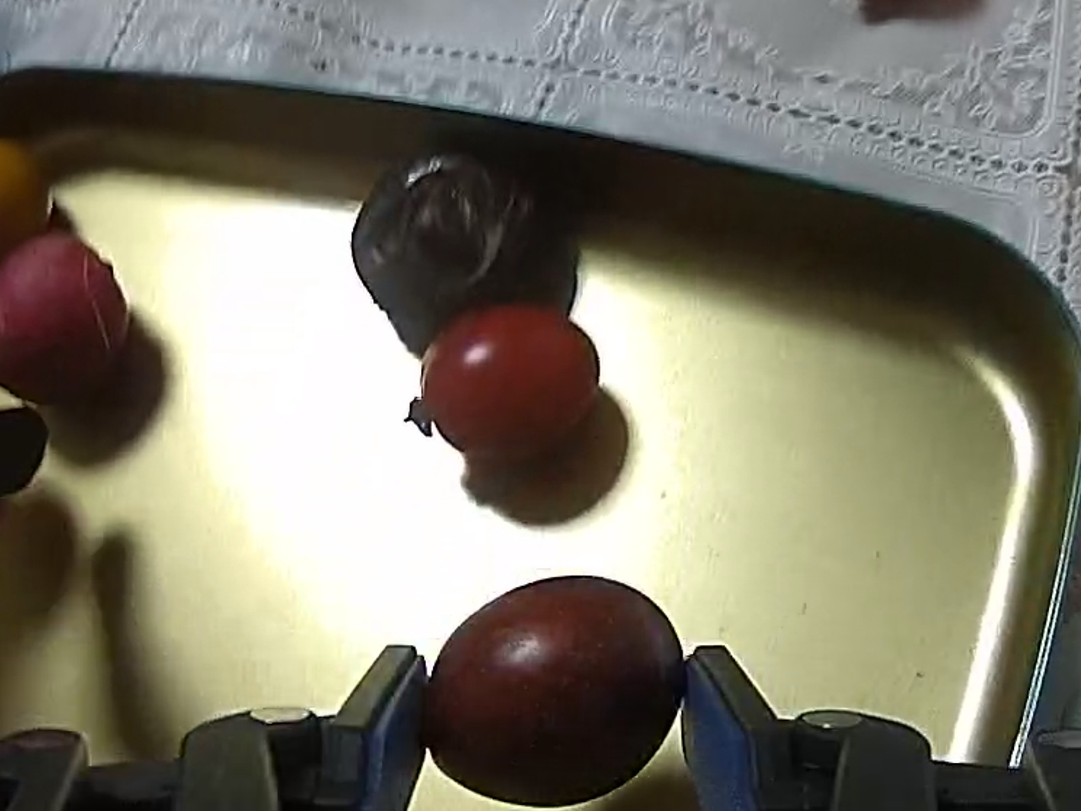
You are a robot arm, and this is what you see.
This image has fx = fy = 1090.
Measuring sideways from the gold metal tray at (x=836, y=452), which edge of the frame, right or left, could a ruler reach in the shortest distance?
Right.
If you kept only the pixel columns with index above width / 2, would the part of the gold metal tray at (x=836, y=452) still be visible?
Yes.
